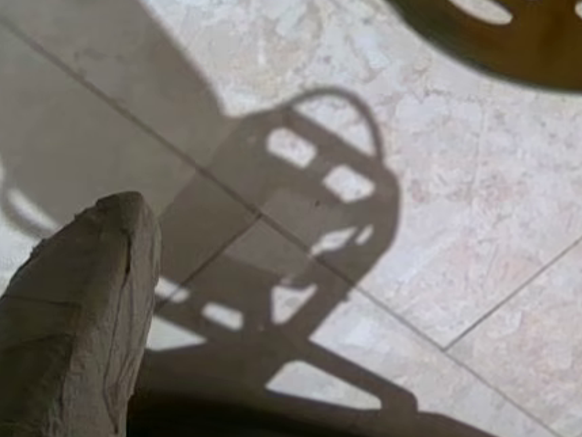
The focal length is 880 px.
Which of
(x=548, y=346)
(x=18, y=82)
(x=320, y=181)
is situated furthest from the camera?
(x=548, y=346)

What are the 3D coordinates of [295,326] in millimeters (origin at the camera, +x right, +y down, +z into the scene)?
(4, 86, 695)

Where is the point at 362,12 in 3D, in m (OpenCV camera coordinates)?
(0.044, -0.125, 0.542)

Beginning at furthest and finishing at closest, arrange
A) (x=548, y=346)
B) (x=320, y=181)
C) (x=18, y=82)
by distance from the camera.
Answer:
(x=548, y=346), (x=320, y=181), (x=18, y=82)

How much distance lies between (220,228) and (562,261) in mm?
288

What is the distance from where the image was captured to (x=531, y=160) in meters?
0.644

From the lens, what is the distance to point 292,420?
761mm

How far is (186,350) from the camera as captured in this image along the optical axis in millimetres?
689

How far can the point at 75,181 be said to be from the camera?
0.572 metres

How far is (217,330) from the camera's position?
682 mm

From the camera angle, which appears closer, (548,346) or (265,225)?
(265,225)

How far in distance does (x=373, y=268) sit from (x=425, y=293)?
5.8cm

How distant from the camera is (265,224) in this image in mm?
629

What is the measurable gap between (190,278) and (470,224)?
0.213m

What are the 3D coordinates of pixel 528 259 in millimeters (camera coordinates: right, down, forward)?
(194, 34, 704)

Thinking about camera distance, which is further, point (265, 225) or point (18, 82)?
point (265, 225)

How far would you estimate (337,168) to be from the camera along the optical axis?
61.1cm

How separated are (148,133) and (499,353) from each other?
379mm

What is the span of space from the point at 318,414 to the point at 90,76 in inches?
14.64

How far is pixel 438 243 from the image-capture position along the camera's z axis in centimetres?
67.3

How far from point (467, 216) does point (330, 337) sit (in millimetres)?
149

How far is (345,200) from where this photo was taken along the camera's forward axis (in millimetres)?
630
